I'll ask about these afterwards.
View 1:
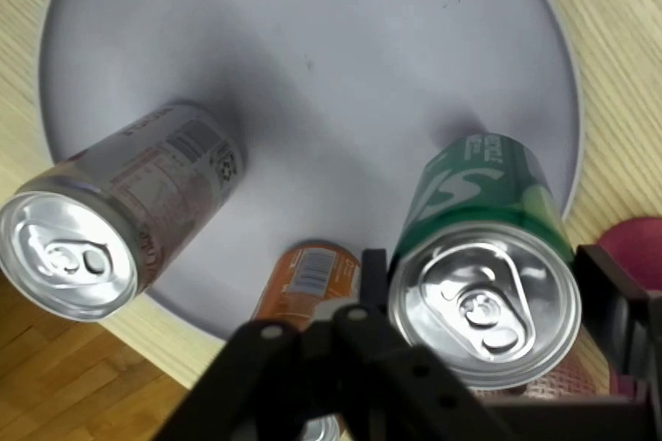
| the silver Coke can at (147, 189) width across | 0.052 meters |
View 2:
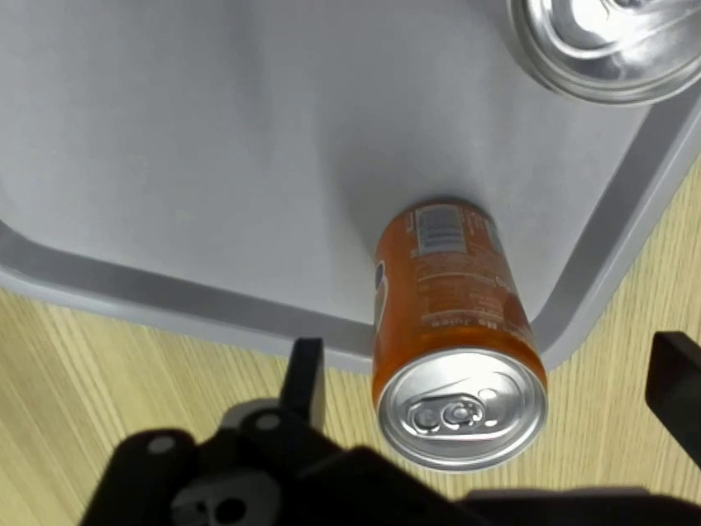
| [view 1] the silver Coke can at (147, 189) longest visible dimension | 0.108 meters |
